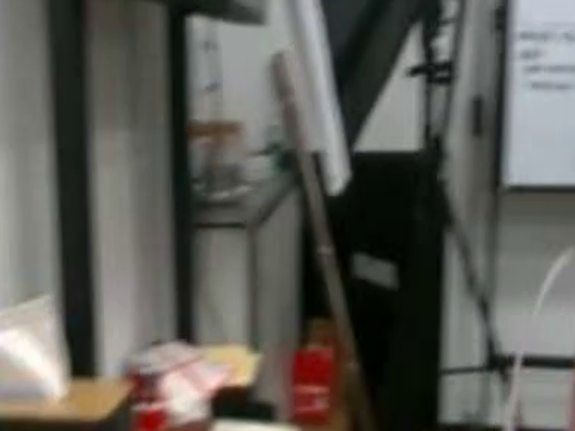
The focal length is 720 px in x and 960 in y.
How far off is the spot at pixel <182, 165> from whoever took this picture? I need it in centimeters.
Looks like 137.7 centimeters.

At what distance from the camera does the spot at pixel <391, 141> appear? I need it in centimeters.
About 263.6 centimeters from the camera.

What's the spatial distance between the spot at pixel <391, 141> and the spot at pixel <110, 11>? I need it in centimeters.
Around 168.4 centimeters.

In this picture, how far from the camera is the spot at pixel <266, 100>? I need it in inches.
Somewhere near 104.6 inches.

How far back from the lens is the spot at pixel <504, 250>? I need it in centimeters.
About 257.2 centimeters.

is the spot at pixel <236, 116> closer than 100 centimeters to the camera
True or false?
False

